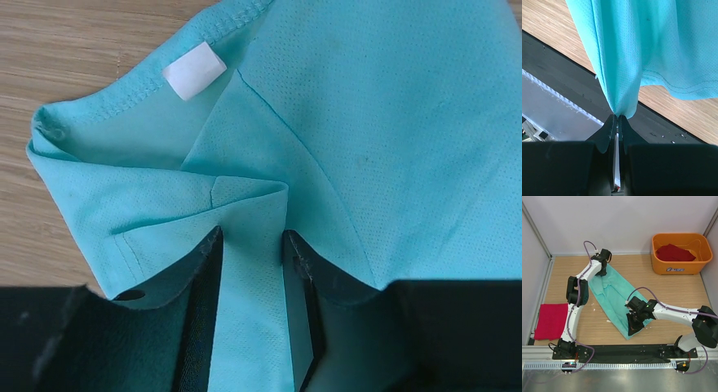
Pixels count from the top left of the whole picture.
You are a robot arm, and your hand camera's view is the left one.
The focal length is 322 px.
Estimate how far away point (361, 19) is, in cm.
11.9
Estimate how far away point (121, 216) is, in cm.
16.2
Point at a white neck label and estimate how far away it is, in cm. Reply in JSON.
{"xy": [194, 70], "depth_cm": 13.3}
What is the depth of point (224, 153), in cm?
14.5
